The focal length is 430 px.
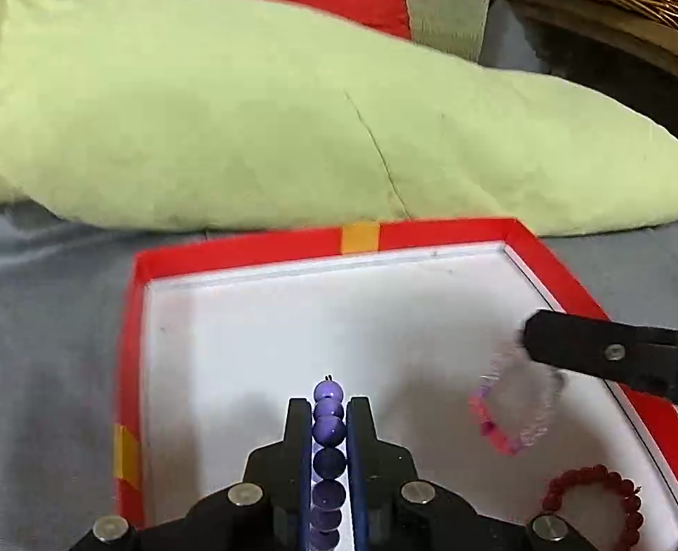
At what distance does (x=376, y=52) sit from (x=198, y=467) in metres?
0.281

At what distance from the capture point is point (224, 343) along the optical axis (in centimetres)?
22.6

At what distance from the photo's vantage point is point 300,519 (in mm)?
74

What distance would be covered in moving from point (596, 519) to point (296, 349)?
181mm

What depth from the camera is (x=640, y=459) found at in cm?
18.1

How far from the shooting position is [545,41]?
84.4 cm

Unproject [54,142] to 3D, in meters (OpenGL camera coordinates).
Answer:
(-0.175, 0.086, -0.216)

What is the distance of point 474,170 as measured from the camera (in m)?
0.304

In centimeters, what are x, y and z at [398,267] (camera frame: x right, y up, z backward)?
(3.9, 0.6, -28.5)

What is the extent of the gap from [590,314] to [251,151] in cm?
23.9

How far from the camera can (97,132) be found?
225 millimetres

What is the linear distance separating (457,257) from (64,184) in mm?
274

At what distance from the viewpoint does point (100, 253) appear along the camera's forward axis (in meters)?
0.288

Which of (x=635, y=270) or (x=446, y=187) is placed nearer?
(x=446, y=187)

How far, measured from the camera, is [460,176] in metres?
0.304

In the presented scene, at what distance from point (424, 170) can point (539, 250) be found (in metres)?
0.099

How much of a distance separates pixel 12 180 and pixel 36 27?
4.78 inches

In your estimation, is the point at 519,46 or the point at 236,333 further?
the point at 519,46

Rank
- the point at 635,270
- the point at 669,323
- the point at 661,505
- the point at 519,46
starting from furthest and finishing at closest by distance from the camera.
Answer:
the point at 519,46
the point at 635,270
the point at 669,323
the point at 661,505

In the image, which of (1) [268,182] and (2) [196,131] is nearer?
(2) [196,131]

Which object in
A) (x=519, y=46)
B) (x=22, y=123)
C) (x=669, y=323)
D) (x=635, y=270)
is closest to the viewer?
(x=22, y=123)

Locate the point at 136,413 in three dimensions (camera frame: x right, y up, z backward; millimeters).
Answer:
(-94, -63, -177)

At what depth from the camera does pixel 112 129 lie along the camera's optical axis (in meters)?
0.228
